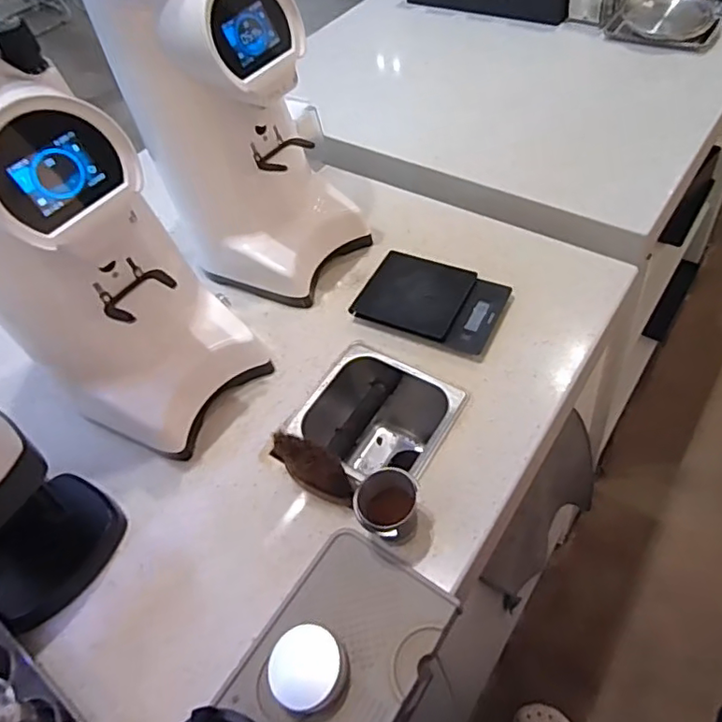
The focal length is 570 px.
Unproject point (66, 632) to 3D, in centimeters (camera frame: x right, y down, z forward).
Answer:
(-28.0, 25.8, 60.5)

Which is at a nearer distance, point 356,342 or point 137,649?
point 137,649

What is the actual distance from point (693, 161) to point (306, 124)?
0.622m

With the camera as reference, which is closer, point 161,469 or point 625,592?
point 161,469

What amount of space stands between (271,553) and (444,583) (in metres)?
0.182

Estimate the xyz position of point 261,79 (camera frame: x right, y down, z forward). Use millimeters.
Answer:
(-104, -298, 591)

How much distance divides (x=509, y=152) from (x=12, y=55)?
2.350 ft

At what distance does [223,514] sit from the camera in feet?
2.155

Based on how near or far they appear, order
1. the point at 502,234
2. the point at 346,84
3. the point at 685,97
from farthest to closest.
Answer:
the point at 346,84 > the point at 685,97 > the point at 502,234

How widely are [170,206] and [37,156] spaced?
33.2 cm

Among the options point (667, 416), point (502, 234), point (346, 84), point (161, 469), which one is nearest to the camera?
point (161, 469)

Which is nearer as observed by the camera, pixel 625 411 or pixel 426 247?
pixel 426 247

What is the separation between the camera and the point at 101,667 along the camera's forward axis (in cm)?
58.8

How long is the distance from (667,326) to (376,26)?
1.033m

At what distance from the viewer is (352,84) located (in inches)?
43.36

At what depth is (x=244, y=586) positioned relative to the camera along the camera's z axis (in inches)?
24.12

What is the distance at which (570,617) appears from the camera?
121.2 cm

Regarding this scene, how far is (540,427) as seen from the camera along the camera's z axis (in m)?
0.634

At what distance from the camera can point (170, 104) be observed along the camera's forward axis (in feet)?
2.214

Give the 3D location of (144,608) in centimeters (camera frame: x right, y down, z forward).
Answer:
(-21.3, 24.2, 61.7)

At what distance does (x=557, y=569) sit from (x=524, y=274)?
0.790m

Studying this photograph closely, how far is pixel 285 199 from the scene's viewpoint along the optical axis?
0.784 meters

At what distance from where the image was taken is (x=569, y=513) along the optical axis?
48.33 inches
